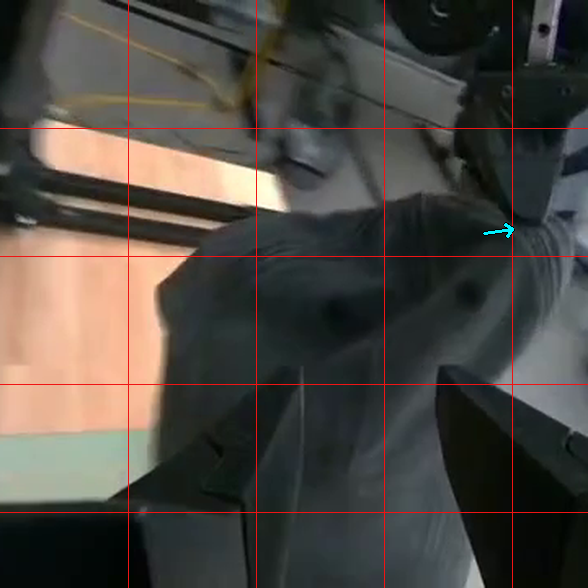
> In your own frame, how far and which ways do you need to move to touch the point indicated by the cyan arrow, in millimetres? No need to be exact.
58 to the right, 9 up and 96 forward
